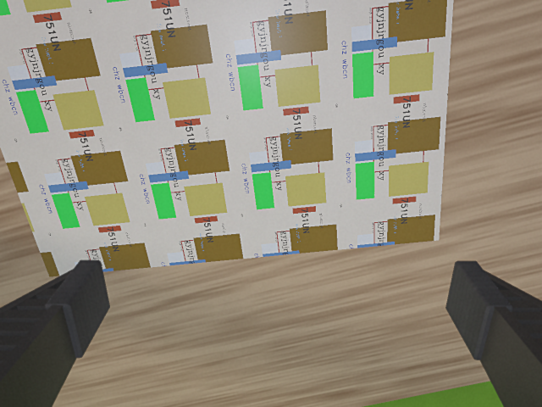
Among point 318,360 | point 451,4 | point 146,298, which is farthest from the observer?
point 318,360

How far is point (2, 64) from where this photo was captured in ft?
0.870

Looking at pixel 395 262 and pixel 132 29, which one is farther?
pixel 395 262

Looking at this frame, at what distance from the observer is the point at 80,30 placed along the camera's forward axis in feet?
0.844

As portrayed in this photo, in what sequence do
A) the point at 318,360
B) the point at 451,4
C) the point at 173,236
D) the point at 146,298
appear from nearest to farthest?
the point at 451,4
the point at 173,236
the point at 146,298
the point at 318,360

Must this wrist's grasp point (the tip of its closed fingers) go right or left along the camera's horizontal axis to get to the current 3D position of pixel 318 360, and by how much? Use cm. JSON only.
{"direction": "right", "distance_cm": 3.9}

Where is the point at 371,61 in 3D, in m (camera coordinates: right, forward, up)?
(0.062, 0.265, 0.088)

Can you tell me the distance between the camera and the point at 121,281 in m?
0.331

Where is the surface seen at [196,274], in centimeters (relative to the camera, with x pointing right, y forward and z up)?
(-5.7, 32.9, -5.4)

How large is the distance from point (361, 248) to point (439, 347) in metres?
0.121

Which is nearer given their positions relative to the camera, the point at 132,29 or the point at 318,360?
the point at 132,29

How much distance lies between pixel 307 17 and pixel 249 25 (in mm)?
35

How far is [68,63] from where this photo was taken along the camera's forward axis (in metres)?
0.265

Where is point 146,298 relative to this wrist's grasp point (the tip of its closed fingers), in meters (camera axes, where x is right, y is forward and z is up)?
(-0.100, 0.230, -0.055)

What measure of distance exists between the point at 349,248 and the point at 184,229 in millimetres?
123

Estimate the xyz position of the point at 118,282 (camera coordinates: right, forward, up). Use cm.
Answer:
(-11.8, 33.2, -6.2)

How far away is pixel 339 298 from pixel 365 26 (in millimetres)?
199

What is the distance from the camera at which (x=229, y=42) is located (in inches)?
10.25

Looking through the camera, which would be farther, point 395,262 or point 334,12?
point 395,262

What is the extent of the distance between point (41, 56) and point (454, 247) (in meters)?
0.310

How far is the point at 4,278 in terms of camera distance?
330 mm

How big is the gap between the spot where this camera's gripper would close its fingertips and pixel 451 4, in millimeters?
225

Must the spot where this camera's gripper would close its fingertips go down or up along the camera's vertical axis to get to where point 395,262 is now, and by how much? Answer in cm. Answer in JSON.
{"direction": "down", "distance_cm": 2.4}

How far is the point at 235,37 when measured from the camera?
25.9cm

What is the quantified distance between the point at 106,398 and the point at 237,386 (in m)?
0.119

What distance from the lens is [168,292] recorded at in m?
0.336

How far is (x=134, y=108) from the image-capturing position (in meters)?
0.276
